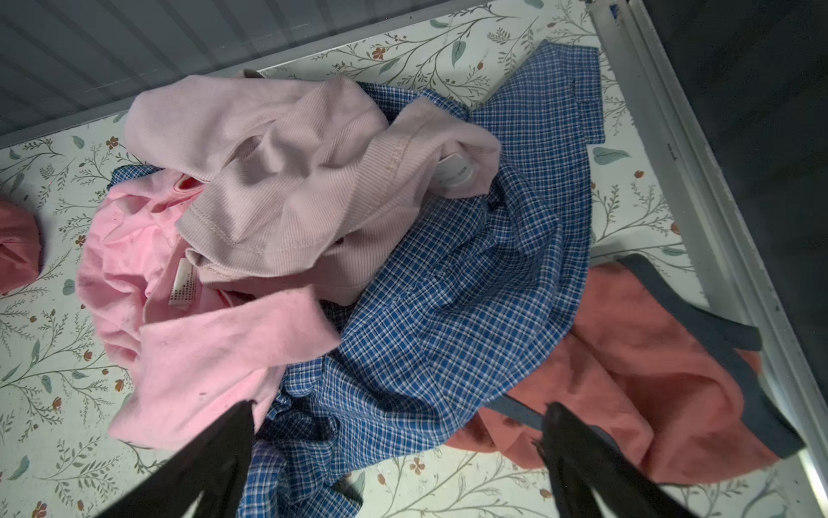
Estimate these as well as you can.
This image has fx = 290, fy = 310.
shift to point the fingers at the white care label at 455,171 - 3.5 cm to the right and 4.9 cm up.
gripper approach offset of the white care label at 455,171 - 11.8 cm.
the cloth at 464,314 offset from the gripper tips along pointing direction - 9.3 cm.
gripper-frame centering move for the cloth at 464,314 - 4.3 cm to the right and 3.2 cm down.
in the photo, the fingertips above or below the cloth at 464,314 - Below.
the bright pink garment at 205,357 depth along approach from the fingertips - 5.2 cm.
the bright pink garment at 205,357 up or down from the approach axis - Down.
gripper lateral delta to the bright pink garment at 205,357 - 10.0 cm to the left.
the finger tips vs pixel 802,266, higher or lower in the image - Lower.
